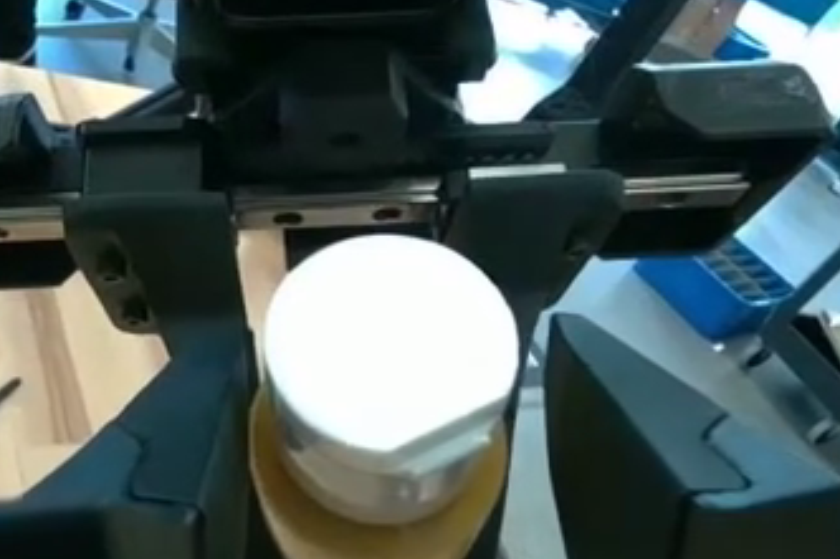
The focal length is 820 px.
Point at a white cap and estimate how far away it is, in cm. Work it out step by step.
Pixel: (388, 337)
Opposite edges: (392, 236), (392, 522)
Apparent size = 522 − 236 = 286 px
True size ≈ 3.1 cm
Depth = focal length × true size ÷ apparent size = 820 × 3.1 ÷ 286 = 8.9 cm
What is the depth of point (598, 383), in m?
0.086
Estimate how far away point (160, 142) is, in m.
0.154
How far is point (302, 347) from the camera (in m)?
0.085
